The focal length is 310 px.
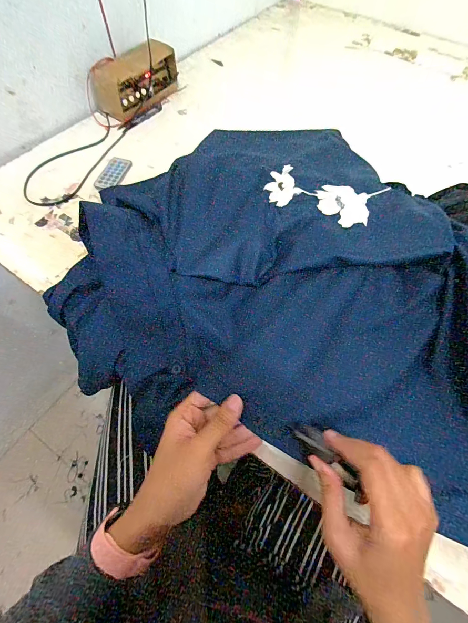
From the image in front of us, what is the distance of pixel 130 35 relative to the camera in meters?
0.639

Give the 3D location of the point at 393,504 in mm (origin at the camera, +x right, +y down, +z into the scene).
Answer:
(116, 140, 222)

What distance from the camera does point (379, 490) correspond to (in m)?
0.225

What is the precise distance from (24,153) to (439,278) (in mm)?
738

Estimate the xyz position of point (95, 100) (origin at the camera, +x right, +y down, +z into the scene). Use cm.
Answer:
(-28.6, -43.7, 63.3)

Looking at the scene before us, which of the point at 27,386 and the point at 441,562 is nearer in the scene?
the point at 441,562

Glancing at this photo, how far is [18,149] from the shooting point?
60.2 cm

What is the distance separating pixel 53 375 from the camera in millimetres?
1049

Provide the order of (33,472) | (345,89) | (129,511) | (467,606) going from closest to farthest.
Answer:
(129,511) < (467,606) < (345,89) < (33,472)

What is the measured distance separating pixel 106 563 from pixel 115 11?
873mm

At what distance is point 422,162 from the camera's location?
2.034 feet

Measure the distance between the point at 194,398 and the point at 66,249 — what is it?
34.7 centimetres

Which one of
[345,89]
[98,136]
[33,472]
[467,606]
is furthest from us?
[33,472]

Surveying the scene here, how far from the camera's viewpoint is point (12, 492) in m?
0.965

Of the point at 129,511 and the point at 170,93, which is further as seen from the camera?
the point at 170,93

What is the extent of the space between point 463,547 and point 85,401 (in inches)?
41.60

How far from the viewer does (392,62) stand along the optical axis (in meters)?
0.808

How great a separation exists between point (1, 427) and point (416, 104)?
1.468 metres

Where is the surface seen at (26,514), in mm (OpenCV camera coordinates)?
(-650, 635, 955)

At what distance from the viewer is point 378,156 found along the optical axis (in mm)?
622

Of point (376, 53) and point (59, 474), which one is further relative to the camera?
point (59, 474)

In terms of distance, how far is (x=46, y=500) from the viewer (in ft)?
3.171

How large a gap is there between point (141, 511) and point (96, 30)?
79.1cm
